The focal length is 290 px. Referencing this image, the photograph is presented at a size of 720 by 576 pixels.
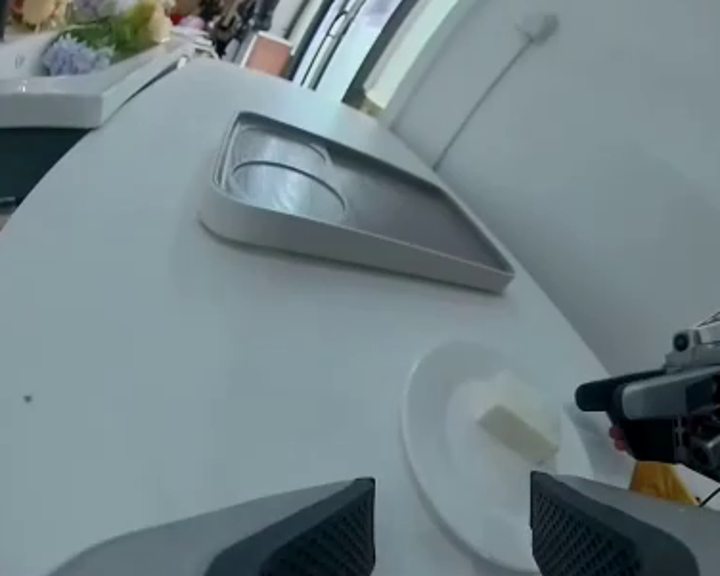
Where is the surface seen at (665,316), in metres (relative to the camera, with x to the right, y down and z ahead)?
(0.556, 0.031, 0.344)

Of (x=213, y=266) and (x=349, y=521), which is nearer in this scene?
(x=349, y=521)

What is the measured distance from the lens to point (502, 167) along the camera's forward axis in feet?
2.189

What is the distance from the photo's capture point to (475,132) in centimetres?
74.0

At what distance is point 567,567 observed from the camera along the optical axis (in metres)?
0.042

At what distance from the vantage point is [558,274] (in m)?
0.536

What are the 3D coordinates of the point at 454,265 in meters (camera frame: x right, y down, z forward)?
(0.095, -0.025, 0.286)

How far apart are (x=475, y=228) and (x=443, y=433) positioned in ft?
1.062

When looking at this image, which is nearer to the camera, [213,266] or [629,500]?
[629,500]

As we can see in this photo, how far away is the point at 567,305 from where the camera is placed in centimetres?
51.4

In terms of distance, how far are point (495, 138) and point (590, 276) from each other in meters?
0.450

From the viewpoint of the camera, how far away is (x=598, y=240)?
46.6 centimetres

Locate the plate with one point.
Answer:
[472,469]

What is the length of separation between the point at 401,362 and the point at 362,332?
33 mm

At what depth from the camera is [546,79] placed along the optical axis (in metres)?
0.569

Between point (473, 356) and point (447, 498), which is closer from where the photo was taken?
point (447, 498)

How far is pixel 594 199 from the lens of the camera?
1.562 feet

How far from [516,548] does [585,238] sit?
1.995ft
